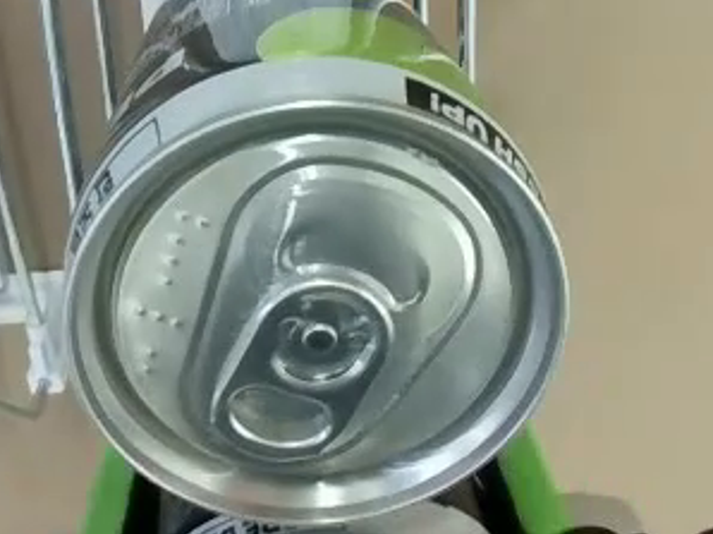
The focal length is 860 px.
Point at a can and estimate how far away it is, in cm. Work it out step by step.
Location: (317, 271)
Edge pixels: (106, 157), (562, 340)
Apparent size = √((562 - 106)² + (340 - 157)²) = 491 px
Real size ≈ 5.3 cm
Distance = focal length × real size / apparent size = 860 × 5.3 / 491 = 9.3 cm
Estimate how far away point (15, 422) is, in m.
0.277
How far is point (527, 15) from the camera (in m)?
0.226
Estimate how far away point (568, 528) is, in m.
0.106
